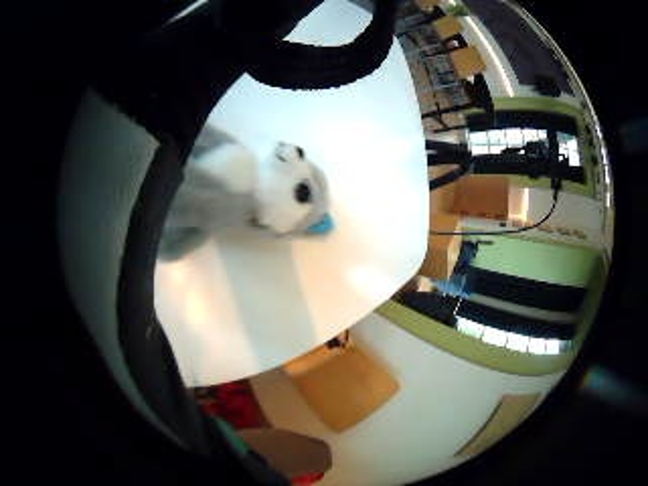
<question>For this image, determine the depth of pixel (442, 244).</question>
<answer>124.8 cm</answer>
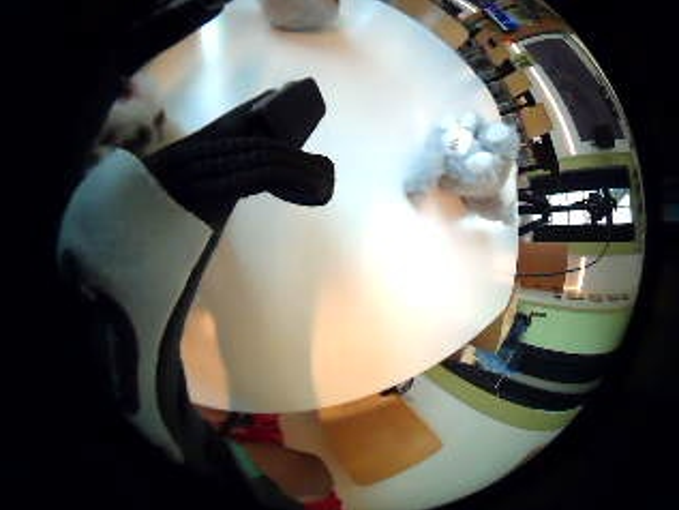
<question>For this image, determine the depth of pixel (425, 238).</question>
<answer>12.4 cm</answer>
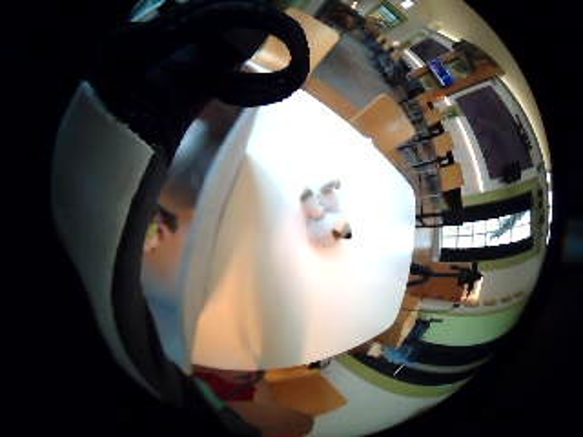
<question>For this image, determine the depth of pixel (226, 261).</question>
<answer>21.4 cm</answer>
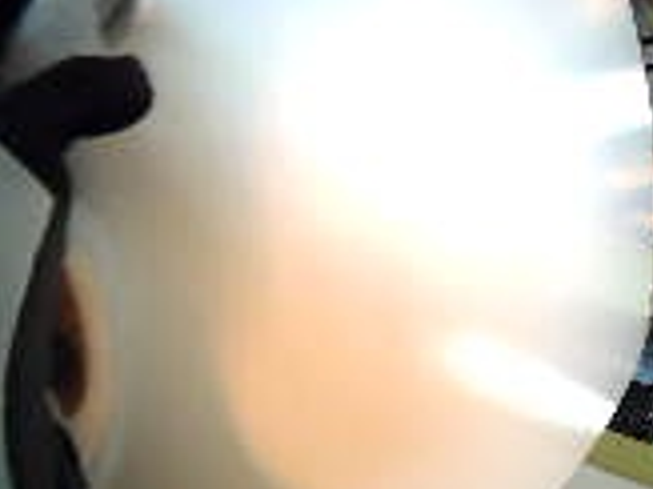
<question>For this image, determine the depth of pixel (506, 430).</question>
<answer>12.5 cm</answer>
